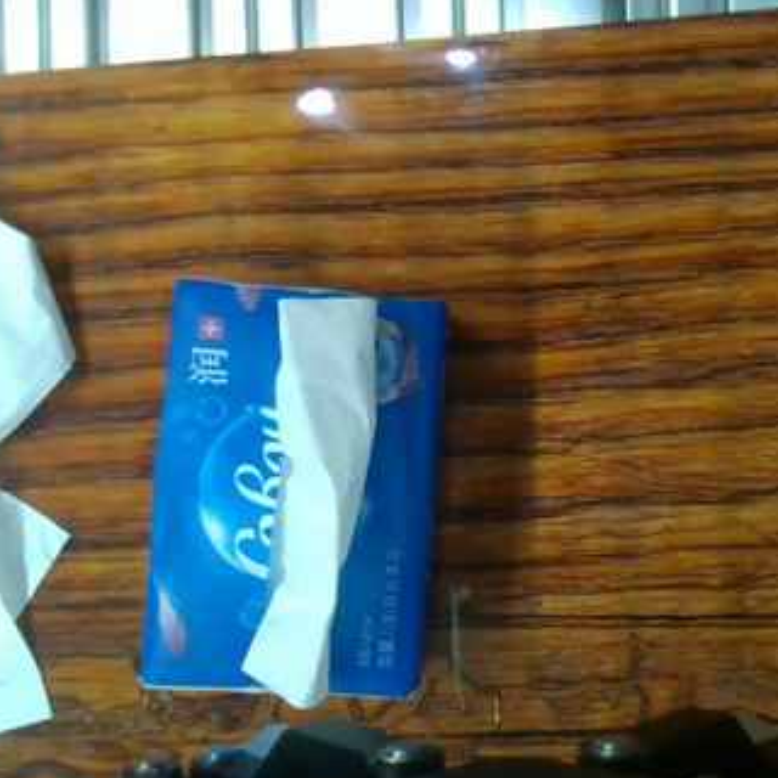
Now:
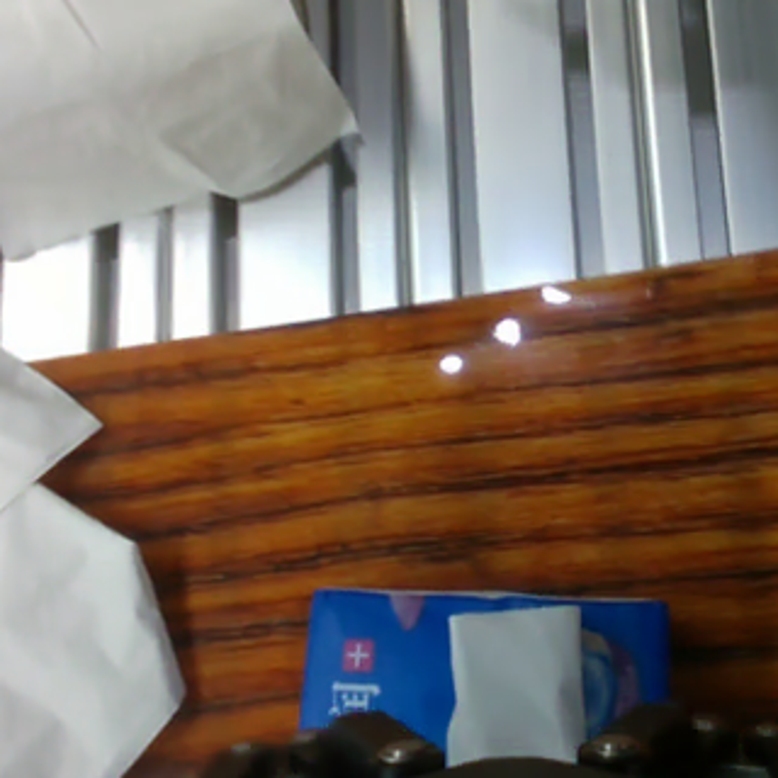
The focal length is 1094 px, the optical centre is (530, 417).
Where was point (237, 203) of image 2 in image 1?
out of view
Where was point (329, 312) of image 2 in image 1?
[189, 54]
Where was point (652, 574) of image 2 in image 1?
[444, 285]
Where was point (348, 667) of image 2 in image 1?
[203, 336]
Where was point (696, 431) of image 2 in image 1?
[485, 175]
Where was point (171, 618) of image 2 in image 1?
[62, 300]
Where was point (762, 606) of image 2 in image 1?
[524, 312]
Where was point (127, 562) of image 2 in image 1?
[25, 254]
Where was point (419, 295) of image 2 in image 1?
[265, 45]
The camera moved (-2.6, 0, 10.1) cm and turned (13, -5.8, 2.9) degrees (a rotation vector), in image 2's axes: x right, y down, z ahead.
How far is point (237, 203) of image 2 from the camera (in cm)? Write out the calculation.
In image 1: out of view, so can't triangulate
Depth by eye ≈ 36.3 cm
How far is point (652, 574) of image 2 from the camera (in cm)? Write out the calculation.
In image 1: (444, 285)
Lens distortion: small
Without the rotation = (444, 285) rotated by (-13, 5.8, -2.9) degrees = (555, 536)
Shift in x = 555 − 652 = -97 px
Pixels from centre = 555 − 530 = 25 px
Depth = (focal length × move right − pixels from centre × move ahead) ÷ shift = (1094 × (-2.6) − 25 × 10.1) ÷ (-97) = (-2844.4 − 252.5) ÷ (-97) = -3096.9 ÷ (-97) = 31.9 cm
